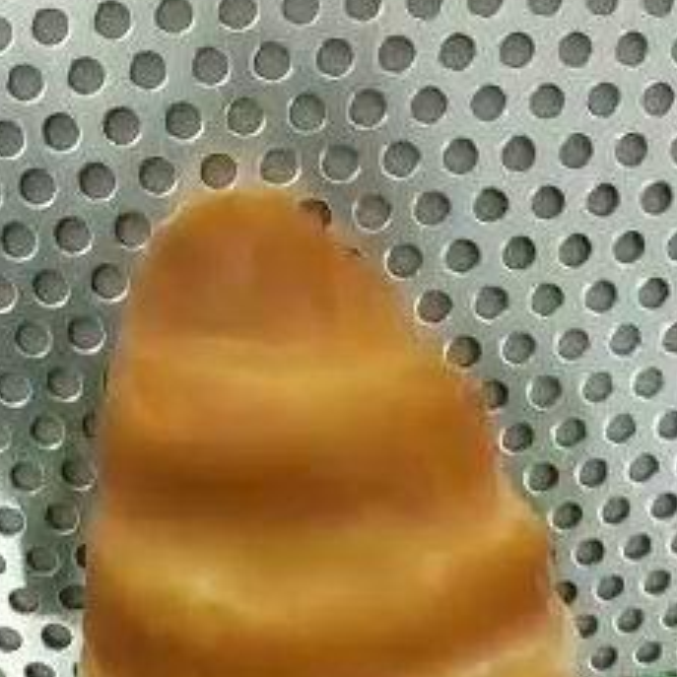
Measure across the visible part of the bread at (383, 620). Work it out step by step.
Real span ≈ 6.1 cm
Edge pixels: (87, 620), (569, 620)
Span in pixels = 569 - 87 = 482 px
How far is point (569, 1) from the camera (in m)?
0.133
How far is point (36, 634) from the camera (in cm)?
16.2
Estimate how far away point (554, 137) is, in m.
0.140
